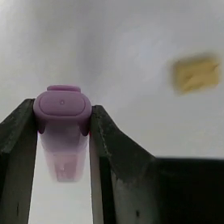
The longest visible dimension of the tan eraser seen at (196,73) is 4cm.
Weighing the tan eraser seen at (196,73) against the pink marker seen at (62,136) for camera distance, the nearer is the pink marker.
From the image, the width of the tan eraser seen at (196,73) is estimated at 3cm.
